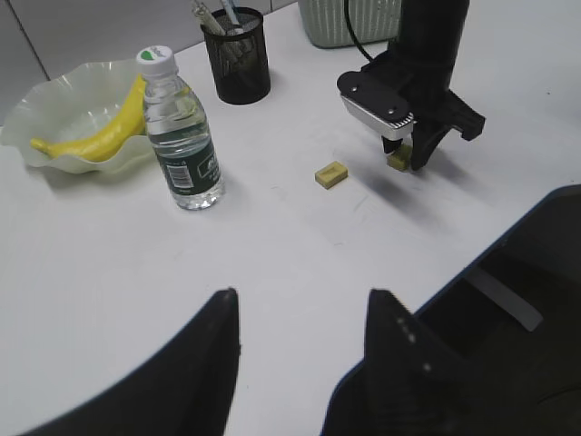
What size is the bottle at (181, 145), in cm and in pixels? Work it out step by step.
Physical span ~ 17.0 cm
Endpoints: (156, 46), (198, 208)
Span in the image = sqrt((198 - 156)**2 + (208 - 46)**2) = 167 px
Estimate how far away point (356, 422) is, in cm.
33.2
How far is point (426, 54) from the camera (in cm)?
38.1
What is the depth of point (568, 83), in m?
0.59
